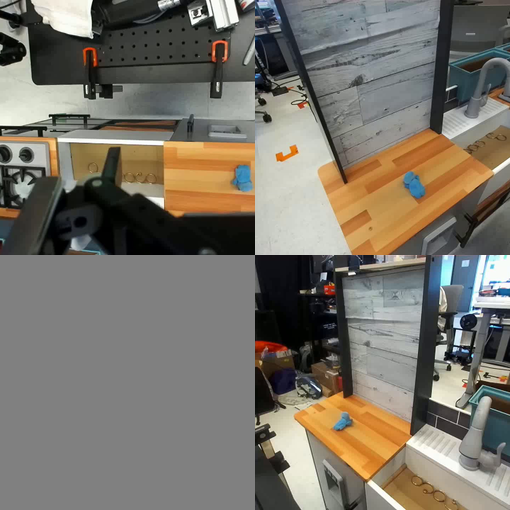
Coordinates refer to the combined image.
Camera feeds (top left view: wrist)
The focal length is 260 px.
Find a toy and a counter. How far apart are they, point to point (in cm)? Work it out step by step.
Toy: pixel (243, 178), depth ≈ 64.7 cm
Counter: pixel (196, 177), depth ≈ 70.8 cm
Difference in the image plane ≈ 10.7 cm
Depth difference = 70.8 − 64.7 = 6.1 cm
Total distance = √(difference in the image plane² + depth difference²) = √(10.7² + 6.1²) = 12.3 cm
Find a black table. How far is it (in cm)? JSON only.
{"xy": [164, 72], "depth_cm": 70.7}
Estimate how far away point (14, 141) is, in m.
0.832
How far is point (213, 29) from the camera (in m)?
0.654
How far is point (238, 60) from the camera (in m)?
0.658
